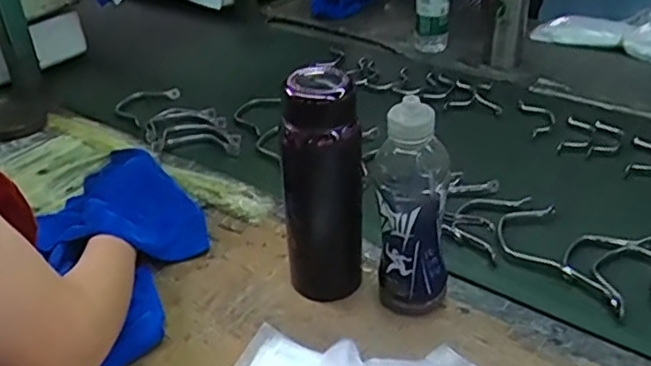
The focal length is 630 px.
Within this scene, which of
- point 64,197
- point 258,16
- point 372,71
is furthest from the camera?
point 258,16

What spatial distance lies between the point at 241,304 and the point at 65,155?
0.421 meters

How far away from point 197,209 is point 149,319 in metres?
0.190

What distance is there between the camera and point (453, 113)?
103.4cm

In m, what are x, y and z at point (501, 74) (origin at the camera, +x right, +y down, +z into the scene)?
(0.333, -0.205, 1.194)

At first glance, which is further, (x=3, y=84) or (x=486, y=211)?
(x=3, y=84)

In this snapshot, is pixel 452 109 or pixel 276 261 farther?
pixel 452 109

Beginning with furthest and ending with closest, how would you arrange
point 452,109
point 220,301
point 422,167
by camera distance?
point 452,109 → point 220,301 → point 422,167

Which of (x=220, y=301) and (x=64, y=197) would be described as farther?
(x=64, y=197)

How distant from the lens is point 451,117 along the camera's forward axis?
103.6 centimetres

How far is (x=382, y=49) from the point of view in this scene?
1251mm

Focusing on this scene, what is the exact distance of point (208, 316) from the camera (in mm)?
655

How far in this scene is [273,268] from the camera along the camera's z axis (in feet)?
2.337

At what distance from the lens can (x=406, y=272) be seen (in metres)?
0.616

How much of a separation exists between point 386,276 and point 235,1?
97.0 centimetres

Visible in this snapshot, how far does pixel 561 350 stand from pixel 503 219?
0.192 metres

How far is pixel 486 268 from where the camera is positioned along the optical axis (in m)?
0.696

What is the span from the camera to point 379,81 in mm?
1149

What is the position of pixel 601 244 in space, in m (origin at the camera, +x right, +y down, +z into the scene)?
(0.313, 0.070, 0.713)

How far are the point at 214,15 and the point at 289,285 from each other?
92.1cm

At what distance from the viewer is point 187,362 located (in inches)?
23.71

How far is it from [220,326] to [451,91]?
23.23 inches

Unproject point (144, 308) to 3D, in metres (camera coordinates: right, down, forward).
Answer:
(-0.184, 0.128, 0.642)
